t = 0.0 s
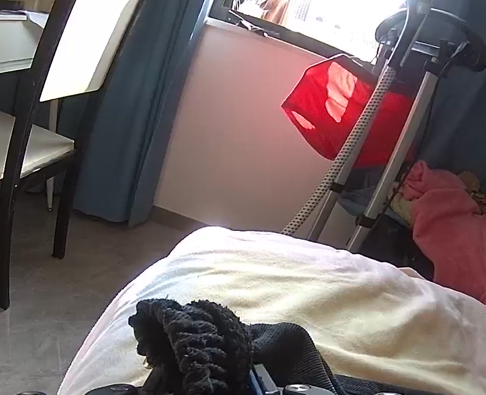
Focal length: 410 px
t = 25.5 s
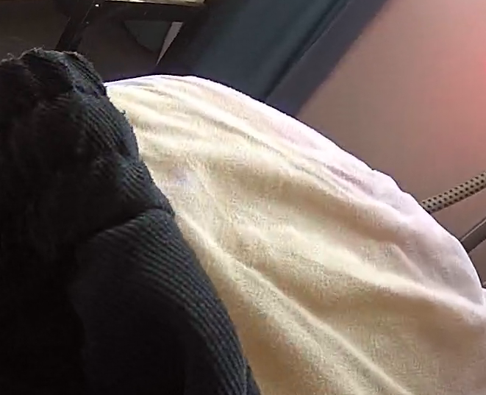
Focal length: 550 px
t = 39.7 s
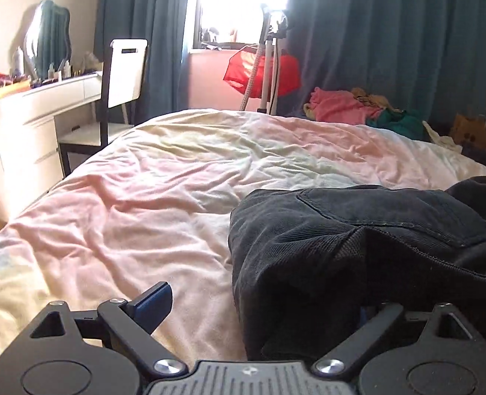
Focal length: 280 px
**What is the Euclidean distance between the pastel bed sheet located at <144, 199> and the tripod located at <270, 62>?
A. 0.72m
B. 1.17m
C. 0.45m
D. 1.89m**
B

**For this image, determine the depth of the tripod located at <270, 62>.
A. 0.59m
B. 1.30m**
B

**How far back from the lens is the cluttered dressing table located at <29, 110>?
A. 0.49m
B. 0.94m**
B

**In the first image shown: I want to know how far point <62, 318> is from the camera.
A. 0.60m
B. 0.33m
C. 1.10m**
C

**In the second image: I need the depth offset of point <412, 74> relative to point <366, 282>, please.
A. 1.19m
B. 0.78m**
A

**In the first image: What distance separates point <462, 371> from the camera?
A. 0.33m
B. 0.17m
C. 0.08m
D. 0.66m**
A

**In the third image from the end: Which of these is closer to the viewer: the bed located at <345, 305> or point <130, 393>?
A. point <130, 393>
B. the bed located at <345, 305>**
A

